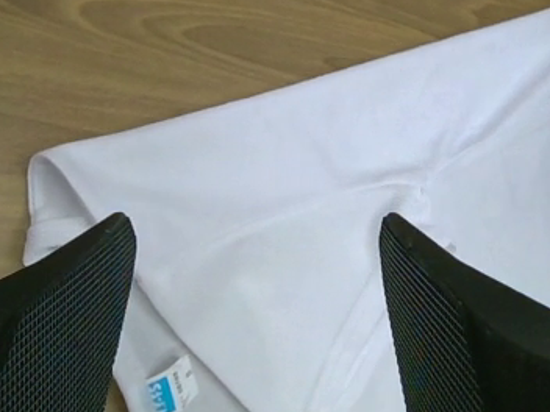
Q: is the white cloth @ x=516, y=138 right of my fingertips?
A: yep
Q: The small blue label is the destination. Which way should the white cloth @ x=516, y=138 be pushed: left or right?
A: left
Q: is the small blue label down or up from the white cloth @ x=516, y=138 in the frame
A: down
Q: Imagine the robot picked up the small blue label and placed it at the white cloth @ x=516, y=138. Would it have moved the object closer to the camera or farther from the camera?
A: farther
